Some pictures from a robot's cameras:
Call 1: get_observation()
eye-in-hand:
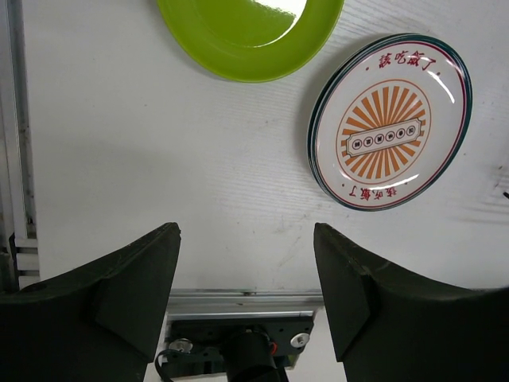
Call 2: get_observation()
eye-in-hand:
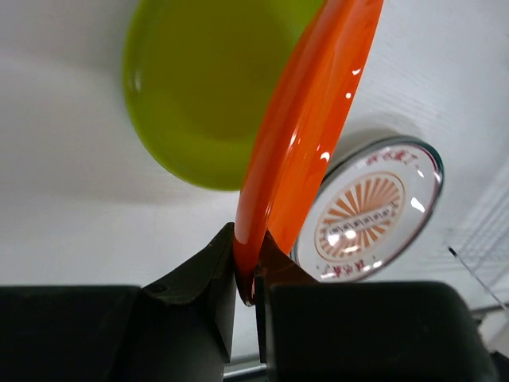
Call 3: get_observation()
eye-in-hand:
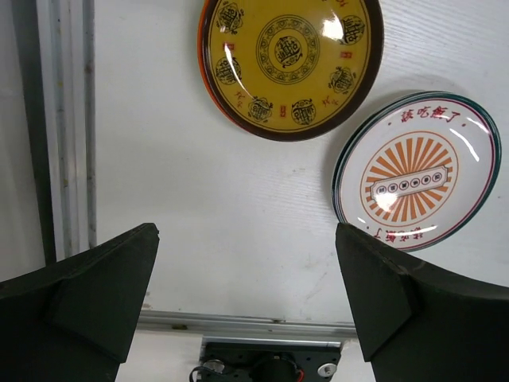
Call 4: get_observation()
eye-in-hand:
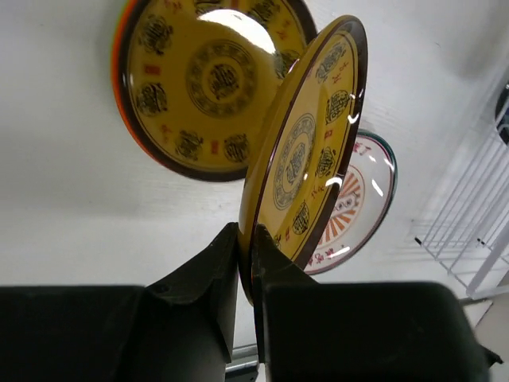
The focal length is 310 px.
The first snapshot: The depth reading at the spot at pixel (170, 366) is 16.4 in.
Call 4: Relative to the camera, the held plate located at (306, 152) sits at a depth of 7.4 in.
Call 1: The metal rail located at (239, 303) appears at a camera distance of 15.8 in.
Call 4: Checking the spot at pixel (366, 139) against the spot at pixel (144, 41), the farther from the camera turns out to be the spot at pixel (366, 139).
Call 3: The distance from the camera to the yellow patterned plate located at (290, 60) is 10.4 in.
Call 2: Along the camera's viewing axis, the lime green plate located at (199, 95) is 7.6 in out.
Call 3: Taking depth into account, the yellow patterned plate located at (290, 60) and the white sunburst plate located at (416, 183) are 7.6 in apart.
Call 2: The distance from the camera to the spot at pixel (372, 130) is 10.8 in.
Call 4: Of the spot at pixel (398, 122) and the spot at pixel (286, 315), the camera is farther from the spot at pixel (398, 122).
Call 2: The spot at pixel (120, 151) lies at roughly 7.8 in from the camera.
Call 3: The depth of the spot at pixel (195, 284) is 14.9 in.
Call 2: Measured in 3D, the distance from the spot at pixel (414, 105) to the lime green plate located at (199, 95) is 7.8 in.
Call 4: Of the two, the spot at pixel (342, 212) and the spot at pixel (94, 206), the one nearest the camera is the spot at pixel (94, 206).
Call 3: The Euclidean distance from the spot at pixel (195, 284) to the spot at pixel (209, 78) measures 9.5 in.
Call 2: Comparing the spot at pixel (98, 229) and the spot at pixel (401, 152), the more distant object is the spot at pixel (401, 152).
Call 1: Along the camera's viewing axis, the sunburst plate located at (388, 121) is 12.6 in out.
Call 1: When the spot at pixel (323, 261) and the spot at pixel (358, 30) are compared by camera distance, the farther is the spot at pixel (358, 30).
